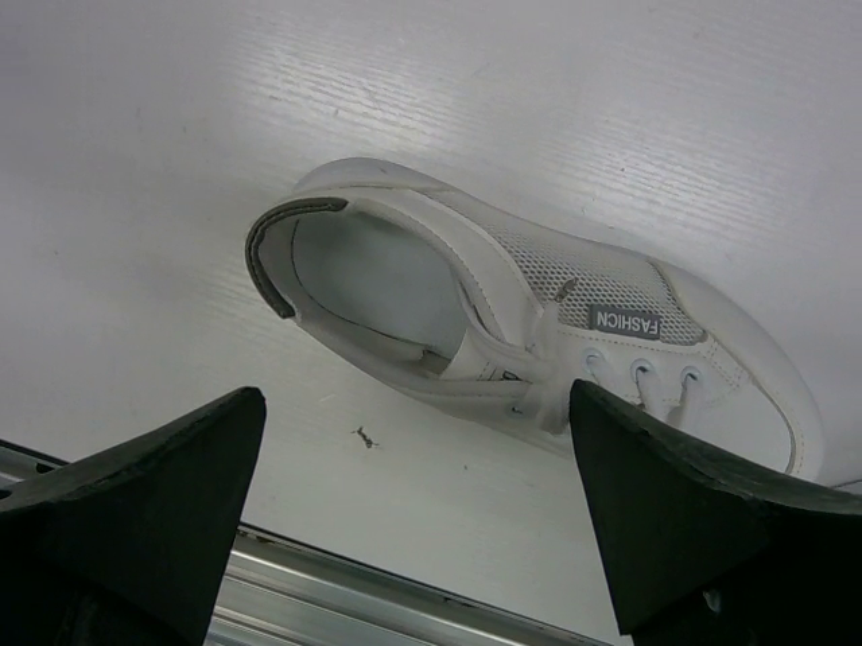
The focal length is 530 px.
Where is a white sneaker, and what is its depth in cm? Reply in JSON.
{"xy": [474, 308], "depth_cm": 17.2}
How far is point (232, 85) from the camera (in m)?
0.23
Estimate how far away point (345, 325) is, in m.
0.20
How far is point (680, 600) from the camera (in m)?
0.08
